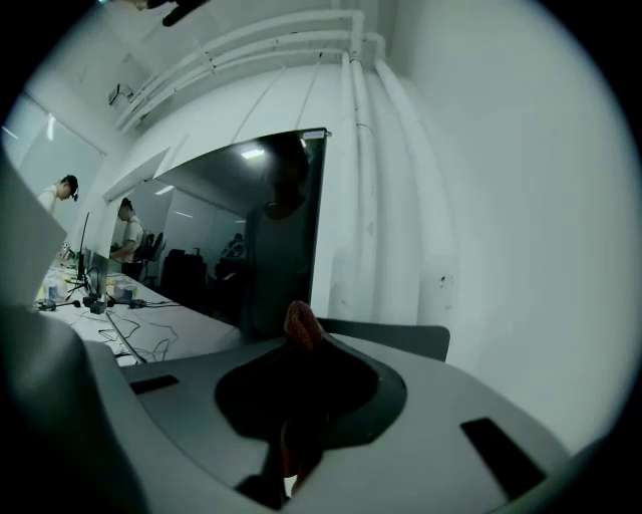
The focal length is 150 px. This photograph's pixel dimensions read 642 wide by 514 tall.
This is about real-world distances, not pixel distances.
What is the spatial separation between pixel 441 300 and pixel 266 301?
1.061ft

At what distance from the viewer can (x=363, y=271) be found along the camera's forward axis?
1.010 feet

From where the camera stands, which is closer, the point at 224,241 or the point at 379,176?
the point at 224,241

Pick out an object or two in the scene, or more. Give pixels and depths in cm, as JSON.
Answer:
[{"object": "reddish cloth", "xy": [299, 326], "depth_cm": 8.9}]

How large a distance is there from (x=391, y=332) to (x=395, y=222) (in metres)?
0.259

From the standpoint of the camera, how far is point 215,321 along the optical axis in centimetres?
12.1

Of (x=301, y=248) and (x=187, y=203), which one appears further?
(x=187, y=203)

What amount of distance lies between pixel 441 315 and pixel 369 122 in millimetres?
592

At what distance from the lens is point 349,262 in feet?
1.013

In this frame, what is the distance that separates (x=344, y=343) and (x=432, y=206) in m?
0.377

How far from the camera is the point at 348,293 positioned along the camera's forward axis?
29.4cm

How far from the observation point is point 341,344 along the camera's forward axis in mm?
85

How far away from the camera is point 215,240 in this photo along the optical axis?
13.1cm

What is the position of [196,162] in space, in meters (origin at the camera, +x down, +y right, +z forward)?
(-0.134, -0.170, 0.154)

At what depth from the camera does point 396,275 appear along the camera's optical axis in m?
0.317

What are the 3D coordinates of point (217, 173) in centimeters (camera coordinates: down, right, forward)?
(-9.8, -11.6, 14.0)

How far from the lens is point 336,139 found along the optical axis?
0.468 m

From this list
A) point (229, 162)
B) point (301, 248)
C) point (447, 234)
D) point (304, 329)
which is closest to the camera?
point (304, 329)
